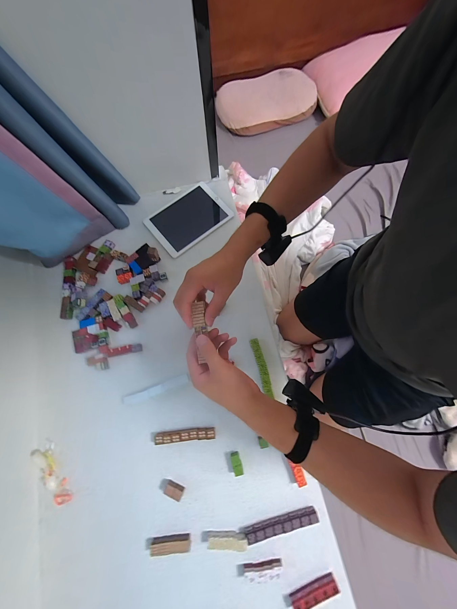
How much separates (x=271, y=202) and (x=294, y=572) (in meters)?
0.80

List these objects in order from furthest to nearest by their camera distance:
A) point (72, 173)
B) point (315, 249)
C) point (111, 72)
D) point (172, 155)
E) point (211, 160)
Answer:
1. point (315, 249)
2. point (211, 160)
3. point (172, 155)
4. point (72, 173)
5. point (111, 72)

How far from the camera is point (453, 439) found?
2.408ft

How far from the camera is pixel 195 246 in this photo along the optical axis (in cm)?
64.9

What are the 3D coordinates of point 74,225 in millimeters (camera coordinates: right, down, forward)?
(-411, -210, 571)

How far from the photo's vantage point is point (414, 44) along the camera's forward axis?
7.75 inches

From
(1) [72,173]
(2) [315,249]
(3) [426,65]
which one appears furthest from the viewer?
(2) [315,249]

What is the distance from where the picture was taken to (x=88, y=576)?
463 millimetres

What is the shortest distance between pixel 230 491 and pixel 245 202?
94.4 cm

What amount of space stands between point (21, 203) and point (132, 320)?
342 mm

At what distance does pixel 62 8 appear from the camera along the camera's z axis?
0.27m

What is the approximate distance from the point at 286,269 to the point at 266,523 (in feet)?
2.51

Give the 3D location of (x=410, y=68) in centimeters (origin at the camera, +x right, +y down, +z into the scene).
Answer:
(17.2, -22.3, 20.1)

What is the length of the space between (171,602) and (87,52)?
103.2cm

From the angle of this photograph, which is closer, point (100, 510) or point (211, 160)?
point (100, 510)

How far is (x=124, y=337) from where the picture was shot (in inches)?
22.89

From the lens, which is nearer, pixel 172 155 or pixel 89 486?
pixel 89 486

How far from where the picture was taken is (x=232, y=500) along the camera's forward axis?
50.1 cm

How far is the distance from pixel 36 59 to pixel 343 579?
3.745 ft

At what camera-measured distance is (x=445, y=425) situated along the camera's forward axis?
0.75 m

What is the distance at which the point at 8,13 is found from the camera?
0.29 meters

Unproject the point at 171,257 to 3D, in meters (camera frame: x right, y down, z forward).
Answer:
(-0.170, -0.141, 0.639)

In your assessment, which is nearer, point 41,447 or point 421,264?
point 421,264
